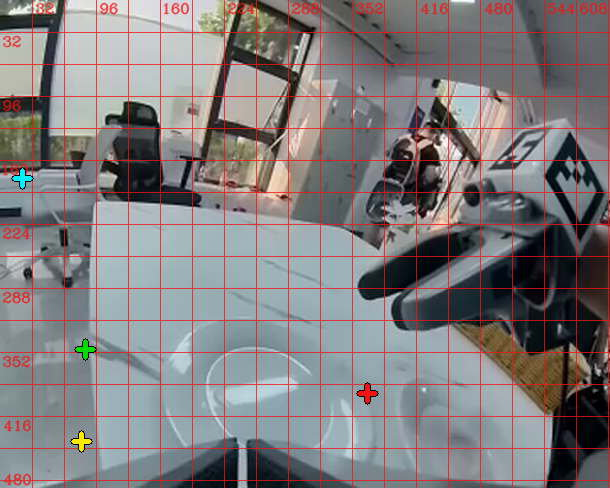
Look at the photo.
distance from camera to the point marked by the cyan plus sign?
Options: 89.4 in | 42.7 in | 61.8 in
61.8 in
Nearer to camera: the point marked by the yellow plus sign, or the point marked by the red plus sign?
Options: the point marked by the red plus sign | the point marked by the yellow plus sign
the point marked by the red plus sign
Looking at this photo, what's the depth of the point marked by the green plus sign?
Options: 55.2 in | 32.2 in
32.2 in
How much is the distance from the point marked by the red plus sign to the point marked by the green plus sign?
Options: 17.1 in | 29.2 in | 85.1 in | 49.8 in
49.8 in
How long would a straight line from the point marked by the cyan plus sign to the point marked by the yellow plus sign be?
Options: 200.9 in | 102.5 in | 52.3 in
102.5 in
